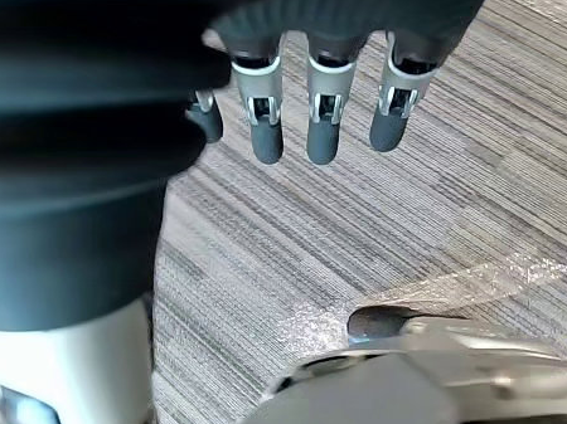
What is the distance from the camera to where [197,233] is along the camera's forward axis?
60.8 centimetres

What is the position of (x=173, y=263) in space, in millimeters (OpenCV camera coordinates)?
(-175, 83, 606)

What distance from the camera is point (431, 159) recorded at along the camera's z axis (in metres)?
0.555

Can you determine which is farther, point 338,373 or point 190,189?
point 190,189

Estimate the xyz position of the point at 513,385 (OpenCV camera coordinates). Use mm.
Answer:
(118, 89, 182)

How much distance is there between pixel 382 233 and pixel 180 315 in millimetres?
331

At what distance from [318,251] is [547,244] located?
1.017 feet

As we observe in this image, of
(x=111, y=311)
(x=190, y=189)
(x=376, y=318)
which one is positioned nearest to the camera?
(x=111, y=311)

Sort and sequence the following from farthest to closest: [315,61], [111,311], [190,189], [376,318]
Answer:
[190,189] > [376,318] > [315,61] > [111,311]

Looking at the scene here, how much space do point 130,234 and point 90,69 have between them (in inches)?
0.95

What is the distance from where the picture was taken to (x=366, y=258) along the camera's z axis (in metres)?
0.538

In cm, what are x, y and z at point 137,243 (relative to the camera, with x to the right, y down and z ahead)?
(-2.4, 0.5, 6.3)

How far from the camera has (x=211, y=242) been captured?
1.963ft

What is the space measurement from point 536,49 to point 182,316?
2.172ft

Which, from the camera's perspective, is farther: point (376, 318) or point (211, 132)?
point (376, 318)

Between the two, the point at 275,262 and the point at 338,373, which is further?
the point at 275,262

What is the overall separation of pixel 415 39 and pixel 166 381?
1.954ft

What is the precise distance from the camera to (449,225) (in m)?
0.525

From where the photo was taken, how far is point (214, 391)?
54.4 centimetres

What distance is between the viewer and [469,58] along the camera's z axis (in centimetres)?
58.5

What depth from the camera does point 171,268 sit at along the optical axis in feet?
1.983

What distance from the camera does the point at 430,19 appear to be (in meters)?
0.076

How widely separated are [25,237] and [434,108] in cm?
60.3
